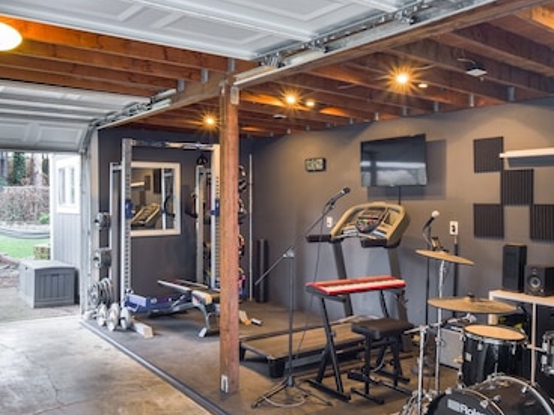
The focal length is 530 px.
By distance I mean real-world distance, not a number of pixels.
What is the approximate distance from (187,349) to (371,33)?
12.4 feet

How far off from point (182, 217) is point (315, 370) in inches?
143

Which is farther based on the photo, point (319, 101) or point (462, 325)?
point (319, 101)

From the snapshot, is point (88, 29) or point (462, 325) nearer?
point (88, 29)

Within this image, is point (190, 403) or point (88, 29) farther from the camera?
point (190, 403)

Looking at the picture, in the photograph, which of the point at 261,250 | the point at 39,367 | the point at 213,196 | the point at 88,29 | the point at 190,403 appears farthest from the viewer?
the point at 261,250

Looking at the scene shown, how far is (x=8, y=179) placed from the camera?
1409 cm

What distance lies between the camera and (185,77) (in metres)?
4.36

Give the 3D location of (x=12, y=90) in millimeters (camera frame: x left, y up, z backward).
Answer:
(2460, 1088, -4990)

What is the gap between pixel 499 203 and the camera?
16.0 feet

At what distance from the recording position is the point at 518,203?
4728 millimetres

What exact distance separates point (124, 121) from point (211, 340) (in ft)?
8.78

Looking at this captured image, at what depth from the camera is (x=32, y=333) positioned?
245 inches

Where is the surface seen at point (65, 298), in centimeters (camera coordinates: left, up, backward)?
(312, -135, -792)

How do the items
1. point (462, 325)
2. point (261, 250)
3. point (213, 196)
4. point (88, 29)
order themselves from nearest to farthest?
point (88, 29), point (462, 325), point (213, 196), point (261, 250)

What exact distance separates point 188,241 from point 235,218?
3810 mm

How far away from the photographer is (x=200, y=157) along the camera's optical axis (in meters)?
7.28

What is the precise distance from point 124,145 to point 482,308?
4662mm

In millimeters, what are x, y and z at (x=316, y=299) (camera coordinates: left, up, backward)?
(-533, -1227, -7012)

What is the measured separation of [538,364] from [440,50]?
2471 millimetres

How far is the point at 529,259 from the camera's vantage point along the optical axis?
15.2 feet

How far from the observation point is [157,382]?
4.49m

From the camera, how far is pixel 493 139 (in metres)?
4.92
